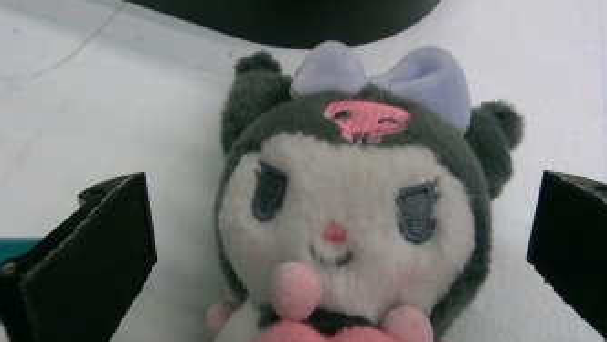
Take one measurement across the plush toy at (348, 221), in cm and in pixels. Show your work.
True span ≈ 5.5 cm
Opposite edges: (215, 211), (489, 232)
Apparent span = √((489 − 215)² + (232 − 211)²) = 275 px
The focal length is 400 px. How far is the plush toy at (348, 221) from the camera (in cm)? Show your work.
Depth = focal length × true span ÷ apparent span = 400 × 5.5 ÷ 275 = 8.0 cm
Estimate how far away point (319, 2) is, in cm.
14.4
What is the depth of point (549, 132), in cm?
15.0
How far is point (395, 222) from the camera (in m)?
0.071
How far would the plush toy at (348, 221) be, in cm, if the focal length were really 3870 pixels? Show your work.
Depth = focal length × true span ÷ apparent span = 3870 × 5.5 ÷ 275 = 77.4 cm
